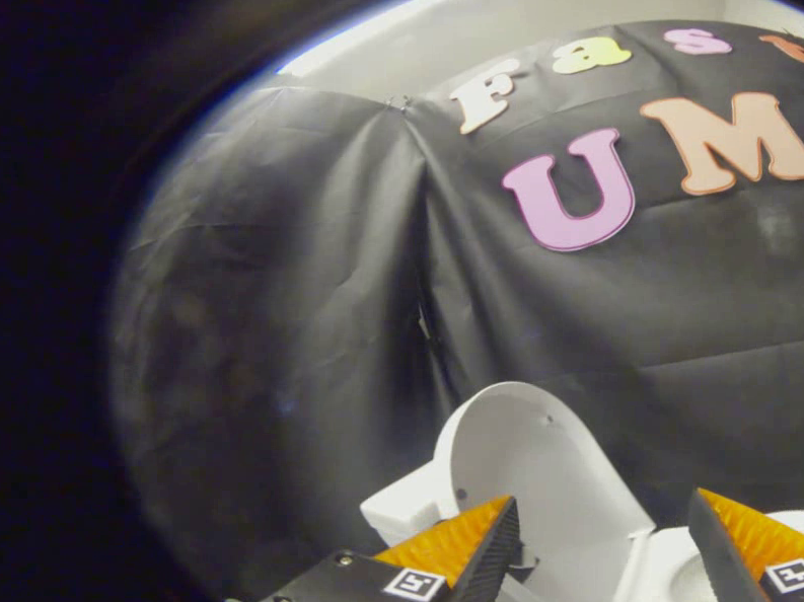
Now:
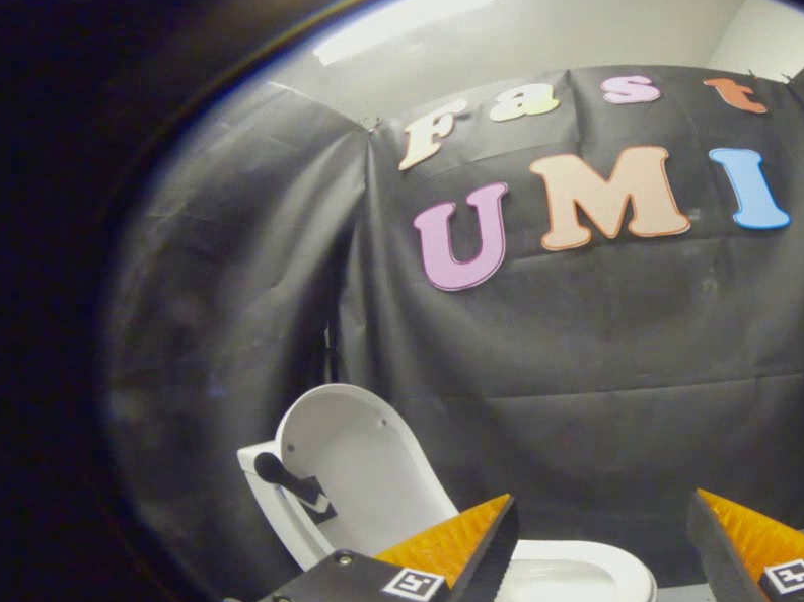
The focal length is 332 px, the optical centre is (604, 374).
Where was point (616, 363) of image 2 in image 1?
[786, 314]
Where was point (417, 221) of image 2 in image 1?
[507, 181]
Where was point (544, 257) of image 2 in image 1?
[684, 204]
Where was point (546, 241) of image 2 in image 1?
[687, 185]
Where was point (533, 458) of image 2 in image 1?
[702, 427]
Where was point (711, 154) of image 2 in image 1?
out of view
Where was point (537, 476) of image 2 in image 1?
[705, 449]
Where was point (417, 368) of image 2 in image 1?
[547, 343]
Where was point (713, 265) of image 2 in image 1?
out of view
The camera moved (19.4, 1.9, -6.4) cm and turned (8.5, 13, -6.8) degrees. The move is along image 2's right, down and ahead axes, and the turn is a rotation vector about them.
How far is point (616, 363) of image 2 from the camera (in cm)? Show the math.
Same point in image 1: (786, 314)
Lens distortion: too large to triangulate
Estimated depth: about 69.9 cm
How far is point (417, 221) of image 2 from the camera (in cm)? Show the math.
Same point in image 1: (507, 181)
Lens distortion: too large to triangulate
Estimated depth: about 72.0 cm
